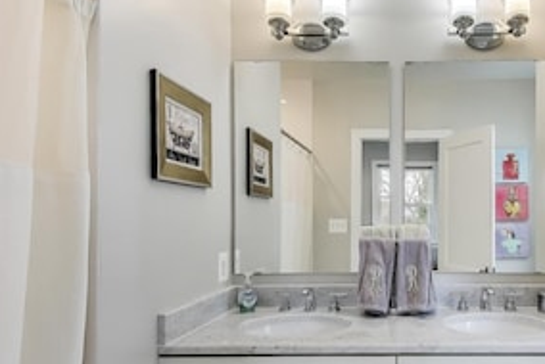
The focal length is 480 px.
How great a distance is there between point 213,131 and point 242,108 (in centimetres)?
25

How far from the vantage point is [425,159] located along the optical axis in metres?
2.13

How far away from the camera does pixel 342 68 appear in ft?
7.41

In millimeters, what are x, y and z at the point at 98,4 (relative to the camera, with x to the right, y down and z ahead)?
(-408, -441, 1457)

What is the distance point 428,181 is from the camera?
6.93 feet

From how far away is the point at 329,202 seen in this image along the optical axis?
87.9 inches

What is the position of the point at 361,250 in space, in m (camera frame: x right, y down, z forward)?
(0.39, 0.29, 2.00)

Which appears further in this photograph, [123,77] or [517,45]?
[517,45]

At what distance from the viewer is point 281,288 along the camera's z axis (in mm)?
2214

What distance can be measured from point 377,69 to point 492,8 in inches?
23.2

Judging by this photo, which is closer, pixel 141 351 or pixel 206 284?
pixel 141 351

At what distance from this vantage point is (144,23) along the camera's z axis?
1.65m

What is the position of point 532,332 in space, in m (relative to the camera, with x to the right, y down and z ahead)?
(0.91, 0.53, 1.47)

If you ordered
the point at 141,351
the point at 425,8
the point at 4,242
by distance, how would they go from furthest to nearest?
the point at 425,8 → the point at 141,351 → the point at 4,242

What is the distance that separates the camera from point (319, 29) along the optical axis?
225 centimetres

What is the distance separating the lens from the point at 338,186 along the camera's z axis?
223 centimetres

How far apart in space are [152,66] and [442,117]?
120 centimetres

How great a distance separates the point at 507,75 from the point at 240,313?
1.59 metres

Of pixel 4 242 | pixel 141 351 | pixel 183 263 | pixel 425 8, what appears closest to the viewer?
pixel 4 242

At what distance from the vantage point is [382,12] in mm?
2233

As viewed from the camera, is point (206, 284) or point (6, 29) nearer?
point (6, 29)

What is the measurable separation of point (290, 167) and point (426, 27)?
2.94ft

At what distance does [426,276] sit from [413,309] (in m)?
0.15
